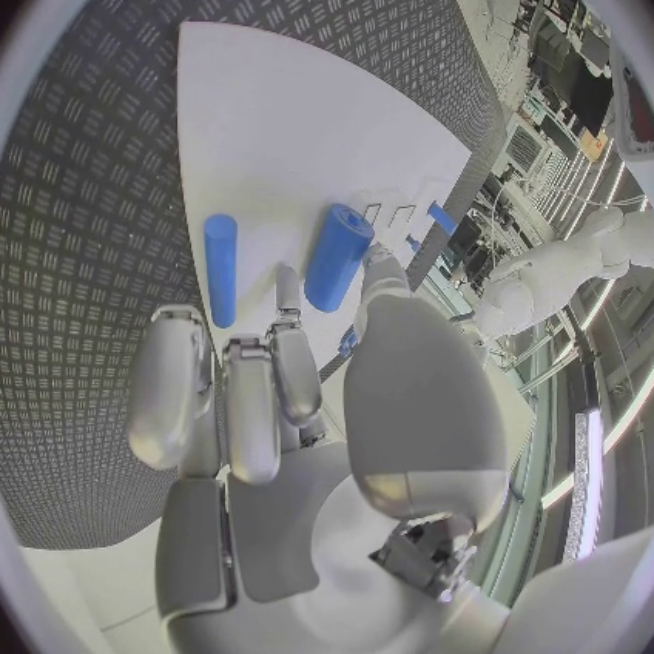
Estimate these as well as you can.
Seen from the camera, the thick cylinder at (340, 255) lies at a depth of 131 millimetres.
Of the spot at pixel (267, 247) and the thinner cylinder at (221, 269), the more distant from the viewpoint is the spot at pixel (267, 247).
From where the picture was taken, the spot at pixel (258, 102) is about 61 millimetres away.
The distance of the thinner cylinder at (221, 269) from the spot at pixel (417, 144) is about 178 millimetres.
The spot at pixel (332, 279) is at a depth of 145 millimetres.
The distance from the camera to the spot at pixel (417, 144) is 146 millimetres.
